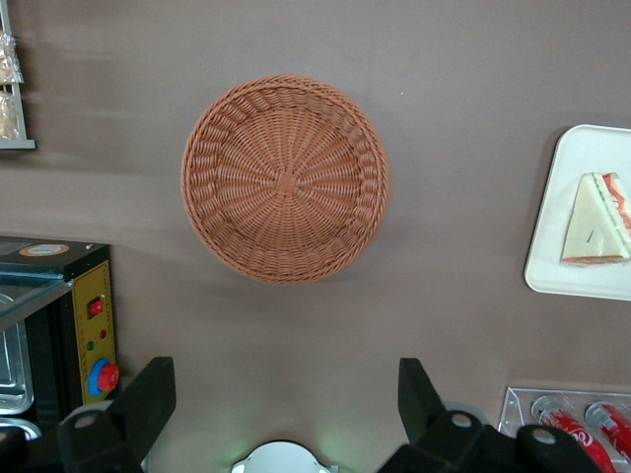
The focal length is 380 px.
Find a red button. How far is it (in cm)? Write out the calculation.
Location: (108, 376)
Opposite edges: (108, 364), (108, 390)
Size in the image = 390 − 364 = 26 px
Actual size ≈ 4.3 cm
Distance = focal length × actual size ÷ size in the image = 380 × 4.3 ÷ 26 = 62.8 cm
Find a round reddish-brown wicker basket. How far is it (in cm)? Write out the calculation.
Location: (286, 163)
Opposite edges: (284, 75), (284, 283)
Size in the image = 283 − 75 = 208 px
Actual size ≈ 28.9 cm
Distance = focal length × actual size ÷ size in the image = 380 × 28.9 ÷ 208 = 52.8 cm
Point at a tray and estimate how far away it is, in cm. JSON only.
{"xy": [588, 148], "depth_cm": 56.9}
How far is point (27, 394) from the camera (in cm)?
55.9
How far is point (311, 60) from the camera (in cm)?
54.3
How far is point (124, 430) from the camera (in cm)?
11.2
